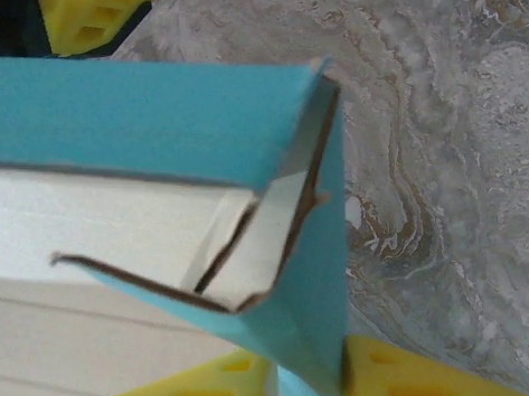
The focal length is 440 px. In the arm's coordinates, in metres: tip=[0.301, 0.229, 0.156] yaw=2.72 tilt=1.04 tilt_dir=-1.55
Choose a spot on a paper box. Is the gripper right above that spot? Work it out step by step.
Paper box: pixel (230, 144)
Going straight down, the gripper lands at: (495, 381)
Offset right in the image ≈ 0.026 m (measured parallel to the ground, though from here the point appears left of the landing spot)
Offset up in the image ≈ 0.019 m
Image right, in the arm's axes = (cos(yaw), sin(yaw)) = (cos(2.72), sin(2.72)) = (-0.912, 0.409)
Image up, in the arm's axes = (-sin(yaw), cos(yaw)) = (-0.409, -0.912)
Move = offset right × image right + offset up × image up = 0.026 × (-0.912, 0.409) + 0.019 × (-0.409, -0.912) = (-0.031, -0.007) m
Target = tip + move = (0.301, 0.229) + (-0.031, -0.007) = (0.270, 0.222) m
Distance to move = √((-0.031)² + (-0.007)²) = 0.032 m
Lined up (within 0.02 m)? 0.032 ≥ 0.02, so no
